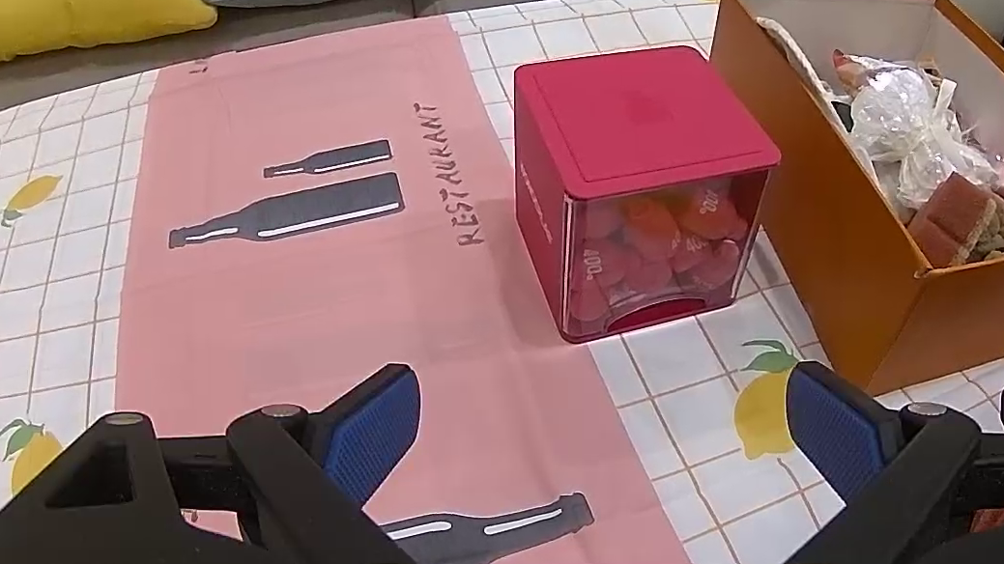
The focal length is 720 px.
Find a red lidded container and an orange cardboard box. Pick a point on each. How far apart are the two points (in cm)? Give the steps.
Red lidded container: pixel (643, 186), depth: about 33.7 cm
Orange cardboard box: pixel (976, 306), depth: about 34.5 cm
Difference across the image: about 19.2 cm
Depth difference = 34.5 - 33.7 = 0.8 cm
Straight-line distance = sqrt(difference across the image^2 + depth difference^2) = sqrt(19.2^2 + 0.8^2) = 19.2 cm
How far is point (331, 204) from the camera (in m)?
0.471
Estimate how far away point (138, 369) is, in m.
0.357
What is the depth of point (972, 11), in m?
0.954
